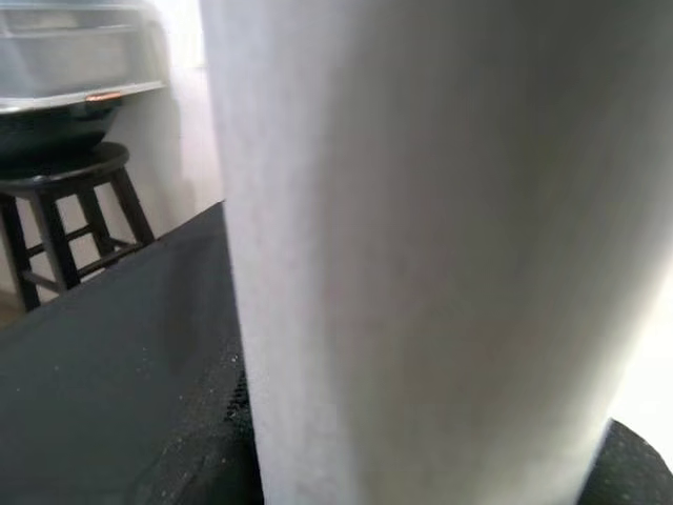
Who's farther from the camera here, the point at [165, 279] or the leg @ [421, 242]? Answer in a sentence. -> When the point at [165, 279] and the leg @ [421, 242] are compared by camera distance, the farther is the point at [165, 279].
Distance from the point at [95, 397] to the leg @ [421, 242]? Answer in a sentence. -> The estimated distance from the point at [95, 397] to the leg @ [421, 242] is 252 millimetres.
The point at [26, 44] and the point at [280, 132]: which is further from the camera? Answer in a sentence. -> Looking at the point at [26, 44] and the point at [280, 132], the one further back is the point at [26, 44].
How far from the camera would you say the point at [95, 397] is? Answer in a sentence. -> The estimated depth of the point at [95, 397] from the camera is 234 millimetres.
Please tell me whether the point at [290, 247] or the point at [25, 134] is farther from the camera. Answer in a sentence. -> Of the point at [290, 247] and the point at [25, 134], the one farther from the camera is the point at [25, 134].
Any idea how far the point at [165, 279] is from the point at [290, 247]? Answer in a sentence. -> The estimated distance from the point at [290, 247] to the point at [165, 279] is 319 millimetres.
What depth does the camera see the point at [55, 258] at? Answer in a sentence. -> From the lens, the point at [55, 258] is about 808 millimetres away.
